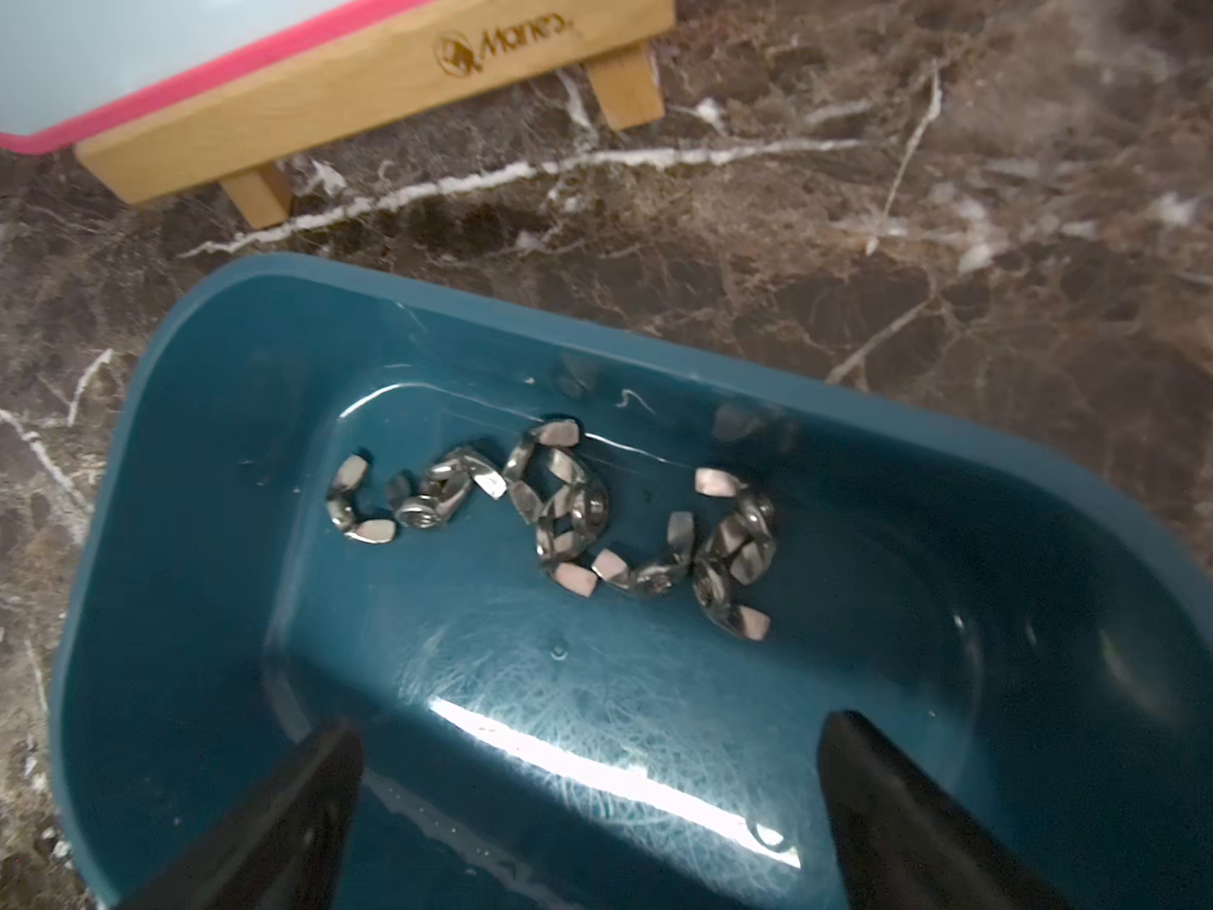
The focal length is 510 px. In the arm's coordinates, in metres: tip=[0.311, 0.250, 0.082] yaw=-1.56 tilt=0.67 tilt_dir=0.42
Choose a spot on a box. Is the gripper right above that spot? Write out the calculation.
Box: at (187, 552)
Going straight down, the gripper lands at: (647, 664)
Gap right in the picture ≈ -0.140 m
Gap up in the picture ≈ 0.031 m
Picture right, in the arm's axes = (cos(yaw), sin(yaw)) = (cos(-1.56), sin(-1.56)) = (0.011, -1.000)
Picture up, in the arm's axes = (-sin(yaw), cos(yaw)) = (1.000, 0.011)
Move = gap right × picture right + gap up × picture up = -0.140 × (0.011, -1.000) + 0.031 × (1.000, 0.011) = (0.029, 0.140) m
Goal = tip + move = (0.311, 0.250) + (0.029, 0.140) = (0.340, 0.390) m
Distance to move = √(0.029² + 0.140²) = 0.143 m
Lined up (within 0.02 m)? 0.143 ≥ 0.02, so no
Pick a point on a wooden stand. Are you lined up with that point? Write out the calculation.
Wooden stand: at (369, 96)
Going straight down, the gripper lands at: (647, 664)
Gap right in the picture ≈ -0.067 m
Gap up in the picture ≈ 0.151 m
Picture right, in the arm's axes = (cos(yaw), sin(yaw)) = (cos(-1.56), sin(-1.56)) = (0.011, -1.000)
Picture up, in the arm's axes = (-sin(yaw), cos(yaw)) = (1.000, 0.011)
Move = gap right × picture right + gap up × picture up = -0.067 × (0.011, -1.000) + 0.151 × (1.000, 0.011) = (0.150, 0.069) m
Goal = tip + move = (0.311, 0.250) + (0.150, 0.069) = (0.461, 0.319) m
Distance to move = √(0.150² + 0.069²) = 0.165 m
Lined up (within 0.02 m)? 0.165 ≥ 0.02, so no
